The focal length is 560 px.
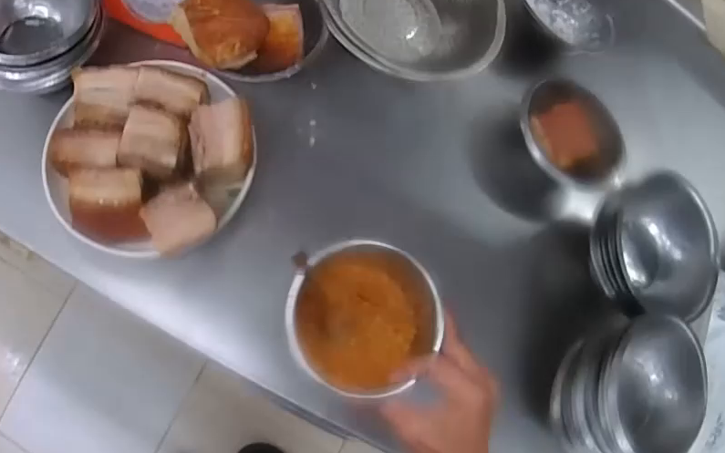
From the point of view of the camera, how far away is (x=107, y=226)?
1.581 ft

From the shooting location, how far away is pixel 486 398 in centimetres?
40.1

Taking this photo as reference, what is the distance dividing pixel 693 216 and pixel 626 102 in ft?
0.79

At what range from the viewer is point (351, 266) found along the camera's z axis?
0.50m

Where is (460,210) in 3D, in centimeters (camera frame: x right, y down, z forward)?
(11.4, -2.0, 64.5)

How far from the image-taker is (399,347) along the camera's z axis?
467mm

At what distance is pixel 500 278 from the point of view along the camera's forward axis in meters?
0.63

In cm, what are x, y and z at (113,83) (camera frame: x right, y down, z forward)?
(-23.6, -14.4, 49.3)

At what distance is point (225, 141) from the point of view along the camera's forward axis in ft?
1.69

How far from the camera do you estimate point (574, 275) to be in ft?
2.26

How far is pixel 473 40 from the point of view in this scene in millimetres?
678

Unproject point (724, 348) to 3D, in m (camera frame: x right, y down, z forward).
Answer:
(0.513, 0.149, 0.648)

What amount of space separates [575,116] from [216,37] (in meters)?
0.44

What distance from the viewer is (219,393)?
117.4cm
